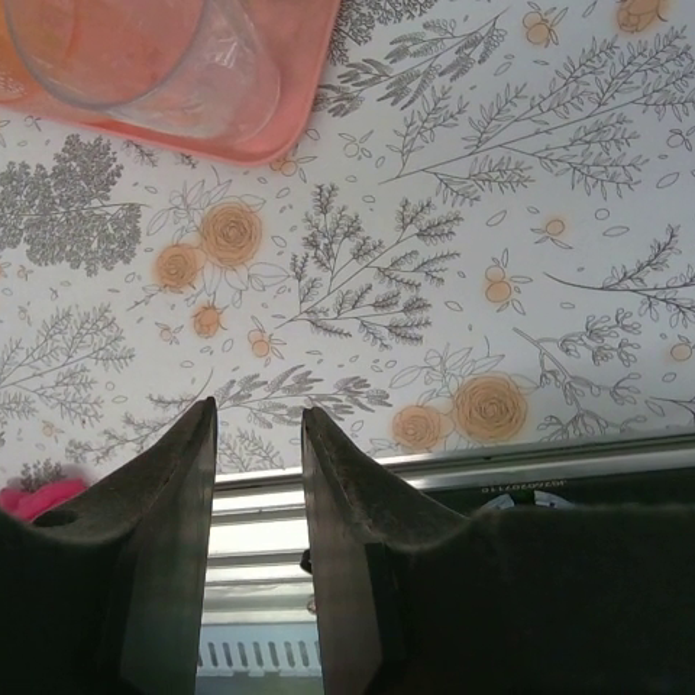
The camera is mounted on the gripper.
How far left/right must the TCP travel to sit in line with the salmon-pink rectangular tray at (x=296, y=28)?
Right 0.018 m
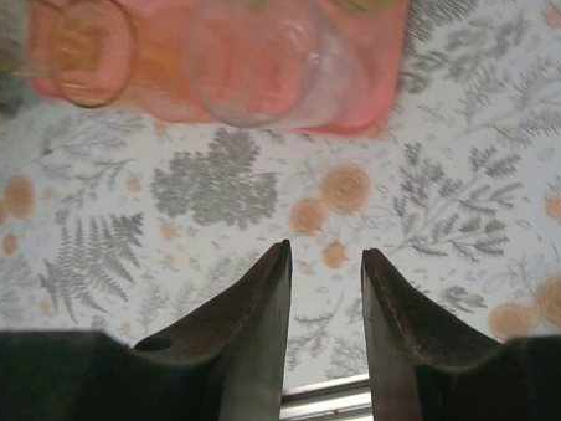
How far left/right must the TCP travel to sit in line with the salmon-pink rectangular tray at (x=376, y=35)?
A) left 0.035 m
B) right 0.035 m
B)
